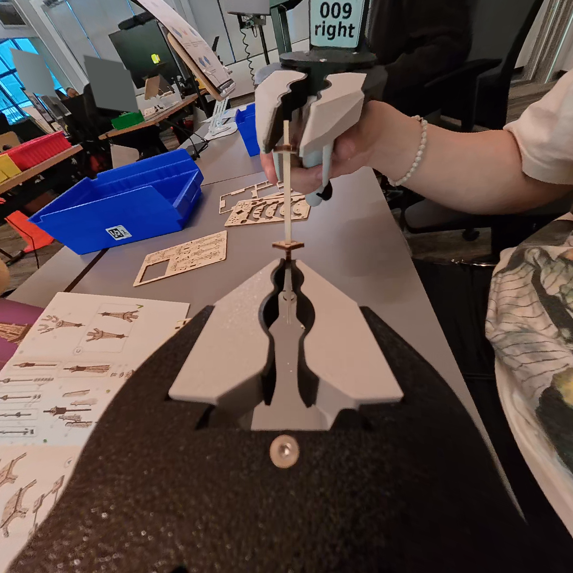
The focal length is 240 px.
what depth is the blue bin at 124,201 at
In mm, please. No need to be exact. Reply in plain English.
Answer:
The blue bin at 124,201 appears at a camera distance of 448 mm.
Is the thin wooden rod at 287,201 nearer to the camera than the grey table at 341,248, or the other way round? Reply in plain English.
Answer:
In the depth comparison of the grey table at 341,248 and the thin wooden rod at 287,201, the closer one is the thin wooden rod.
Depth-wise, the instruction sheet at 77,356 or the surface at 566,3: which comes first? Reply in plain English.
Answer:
In the depth comparison of the instruction sheet at 77,356 and the surface at 566,3, the closer one is the instruction sheet at 77,356.
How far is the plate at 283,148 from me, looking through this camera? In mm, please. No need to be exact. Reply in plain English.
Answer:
In camera coordinates, the plate at 283,148 has a depth of 123 mm.
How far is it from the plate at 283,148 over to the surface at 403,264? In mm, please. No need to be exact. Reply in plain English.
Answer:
Measured point to point, the plate at 283,148 and the surface at 403,264 are 230 mm apart.
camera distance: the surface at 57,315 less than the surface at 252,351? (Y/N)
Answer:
N.
